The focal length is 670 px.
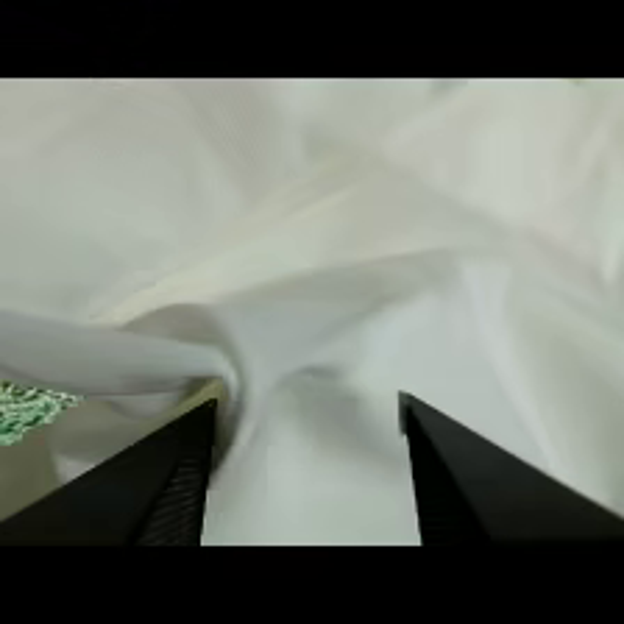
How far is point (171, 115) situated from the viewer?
0.762 ft

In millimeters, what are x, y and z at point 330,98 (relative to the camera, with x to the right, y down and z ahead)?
(15, -87, 260)

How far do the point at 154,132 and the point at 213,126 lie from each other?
0.84 inches

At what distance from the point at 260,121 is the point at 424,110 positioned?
78 mm

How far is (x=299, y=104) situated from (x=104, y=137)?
0.075m

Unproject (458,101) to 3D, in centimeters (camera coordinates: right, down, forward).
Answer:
(7.2, -9.5, 28.8)

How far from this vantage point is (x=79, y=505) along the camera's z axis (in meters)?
0.102

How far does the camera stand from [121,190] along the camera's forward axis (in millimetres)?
227

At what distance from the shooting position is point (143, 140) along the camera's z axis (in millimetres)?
230

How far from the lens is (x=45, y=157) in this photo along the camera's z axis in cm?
21.7

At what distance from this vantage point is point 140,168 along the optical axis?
230 mm

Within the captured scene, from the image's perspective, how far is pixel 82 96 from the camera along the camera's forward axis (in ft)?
0.718

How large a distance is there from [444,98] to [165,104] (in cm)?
12.3

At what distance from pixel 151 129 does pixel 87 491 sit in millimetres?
157

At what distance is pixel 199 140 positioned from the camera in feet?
0.780

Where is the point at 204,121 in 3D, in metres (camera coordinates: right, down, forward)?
(-0.030, -0.072, 0.238)

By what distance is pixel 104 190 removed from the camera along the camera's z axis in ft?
0.738

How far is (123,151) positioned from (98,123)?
1.2 cm
